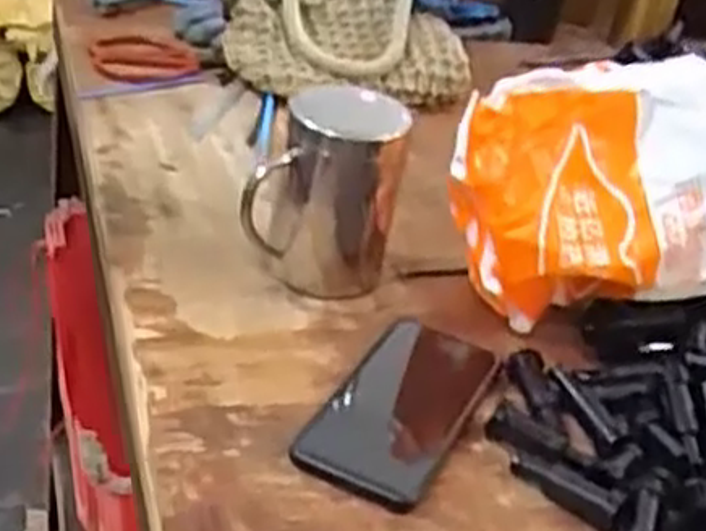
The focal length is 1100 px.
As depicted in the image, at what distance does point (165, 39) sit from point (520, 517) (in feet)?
2.031

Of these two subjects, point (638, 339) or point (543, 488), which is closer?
point (543, 488)

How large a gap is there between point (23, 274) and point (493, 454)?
51.84 inches

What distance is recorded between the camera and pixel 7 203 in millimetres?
2065

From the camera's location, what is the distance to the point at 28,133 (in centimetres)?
225.8

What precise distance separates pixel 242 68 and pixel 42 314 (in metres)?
0.859

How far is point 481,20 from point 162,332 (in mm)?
665

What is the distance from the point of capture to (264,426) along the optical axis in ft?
1.981

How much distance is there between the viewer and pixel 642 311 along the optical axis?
0.720 metres

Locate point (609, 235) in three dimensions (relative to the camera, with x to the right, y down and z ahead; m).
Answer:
(0.156, -0.018, 0.669)

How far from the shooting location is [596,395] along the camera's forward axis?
0.658 m

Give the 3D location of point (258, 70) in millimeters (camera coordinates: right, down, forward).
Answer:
(-81, -167, 961)

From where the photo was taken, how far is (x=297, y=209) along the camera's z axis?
0.763 meters

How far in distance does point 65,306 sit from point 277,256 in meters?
0.493

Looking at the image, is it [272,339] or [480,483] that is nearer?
[480,483]

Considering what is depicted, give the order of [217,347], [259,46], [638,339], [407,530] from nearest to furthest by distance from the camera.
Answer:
[407,530] < [217,347] < [638,339] < [259,46]

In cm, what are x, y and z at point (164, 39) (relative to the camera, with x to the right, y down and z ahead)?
(-17.3, -20.6, 102.6)

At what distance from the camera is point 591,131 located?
68.0 cm

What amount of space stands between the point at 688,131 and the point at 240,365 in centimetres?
30.6

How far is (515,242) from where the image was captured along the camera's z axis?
2.140ft

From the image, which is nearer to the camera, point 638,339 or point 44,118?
point 638,339

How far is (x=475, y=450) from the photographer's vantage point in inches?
24.24

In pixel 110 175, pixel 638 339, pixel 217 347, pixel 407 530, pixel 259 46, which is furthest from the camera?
pixel 259 46
